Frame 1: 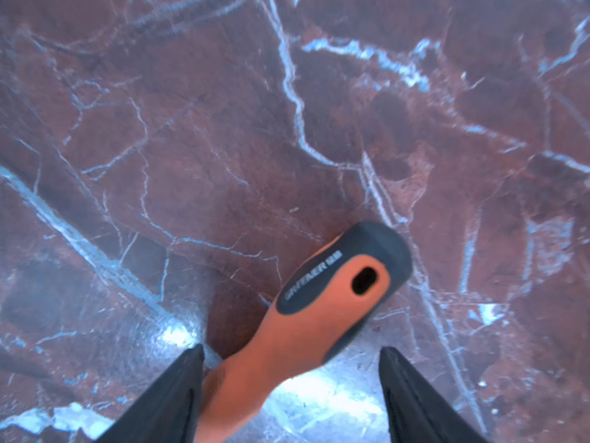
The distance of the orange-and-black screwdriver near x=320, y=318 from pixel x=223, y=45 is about 10 cm.
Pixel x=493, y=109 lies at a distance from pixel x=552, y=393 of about 13 cm.
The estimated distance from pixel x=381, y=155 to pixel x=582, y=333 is 13 cm.
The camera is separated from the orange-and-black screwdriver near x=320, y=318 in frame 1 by 8 cm.
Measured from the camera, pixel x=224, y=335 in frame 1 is 11 cm away.
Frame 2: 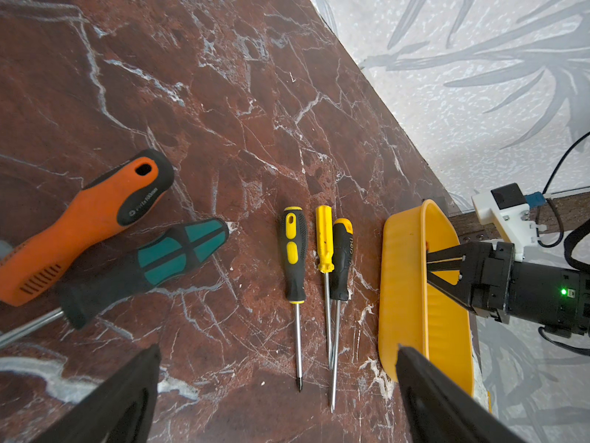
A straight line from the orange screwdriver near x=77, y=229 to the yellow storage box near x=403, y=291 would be 33 cm long.
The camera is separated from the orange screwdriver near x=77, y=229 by 12 cm.
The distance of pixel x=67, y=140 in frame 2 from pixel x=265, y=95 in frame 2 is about 18 cm.
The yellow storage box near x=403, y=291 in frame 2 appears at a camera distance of 33 cm.
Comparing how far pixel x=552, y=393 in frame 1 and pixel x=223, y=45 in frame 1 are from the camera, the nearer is pixel x=223, y=45 in frame 1.
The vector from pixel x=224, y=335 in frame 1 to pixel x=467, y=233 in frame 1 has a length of 12 cm.
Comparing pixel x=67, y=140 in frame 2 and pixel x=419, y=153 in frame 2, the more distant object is pixel x=419, y=153 in frame 2.
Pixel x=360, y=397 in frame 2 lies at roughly 29 cm from the camera.
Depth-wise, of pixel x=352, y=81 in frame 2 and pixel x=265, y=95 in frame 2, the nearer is pixel x=265, y=95 in frame 2.
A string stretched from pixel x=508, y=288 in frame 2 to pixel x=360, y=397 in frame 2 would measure 19 cm.
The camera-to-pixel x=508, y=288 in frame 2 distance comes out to 28 cm.
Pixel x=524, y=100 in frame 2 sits 51 cm from the camera.
